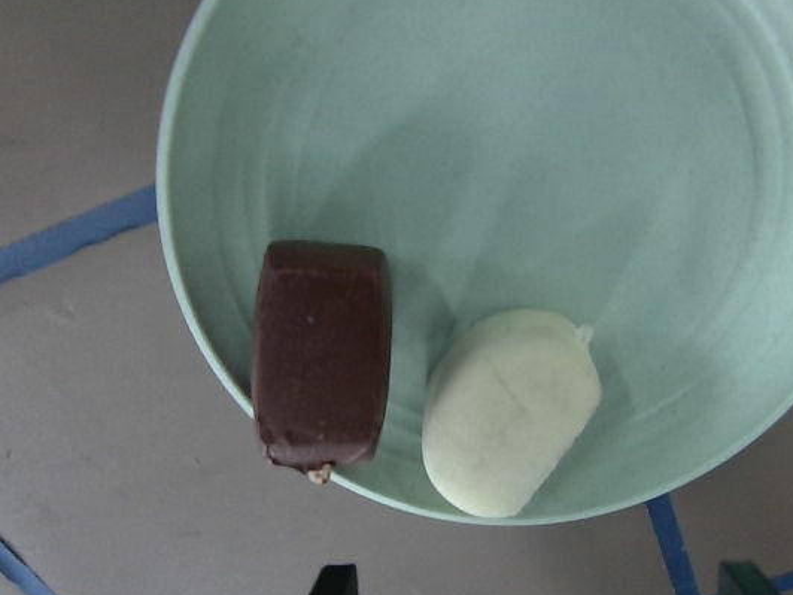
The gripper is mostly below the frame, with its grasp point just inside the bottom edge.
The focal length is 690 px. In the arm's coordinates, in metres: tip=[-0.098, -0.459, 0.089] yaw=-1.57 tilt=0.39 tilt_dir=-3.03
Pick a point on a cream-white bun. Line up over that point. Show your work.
Cream-white bun: pixel (510, 412)
Spot straight below the gripper: (515, 457)
Gap right in the picture: about -0.002 m
Gap up in the picture: about 0.015 m
Picture right, in the arm's axes = (cos(yaw), sin(yaw)) = (cos(-1.57), sin(-1.57)) = (0.001, -1.000)
Picture up, in the arm's axes = (-sin(yaw), cos(yaw)) = (1.000, 0.001)
Move = gap right * picture right + gap up * picture up = -0.002 * (0.001, -1.000) + 0.015 * (1.000, 0.001) = (0.015, 0.002) m
New position = tip + move = (-0.098, -0.459) + (0.015, 0.002) = (-0.083, -0.457) m
Distance to move = sqrt(0.015^2 + 0.002^2) = 0.015 m
Lined up to begin with (within 0.02 m)? 0.015 < 0.02, so yes
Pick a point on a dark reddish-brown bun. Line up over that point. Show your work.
Dark reddish-brown bun: pixel (321, 355)
Spot straight below the gripper: (515, 457)
Gap right in the picture: about -0.052 m
Gap up in the picture: about 0.038 m
Picture right, in the arm's axes = (cos(yaw), sin(yaw)) = (cos(-1.57), sin(-1.57)) = (0.001, -1.000)
Picture up, in the arm's axes = (-sin(yaw), cos(yaw)) = (1.000, 0.001)
Move = gap right * picture right + gap up * picture up = -0.052 * (0.001, -1.000) + 0.038 * (1.000, 0.001) = (0.038, 0.052) m
New position = tip + move = (-0.098, -0.459) + (0.038, 0.052) = (-0.060, -0.407) m
Distance to move = sqrt(0.038^2 + 0.052^2) = 0.064 m
Lined up to begin with (within 0.02 m)? 0.064 >= 0.02, so no
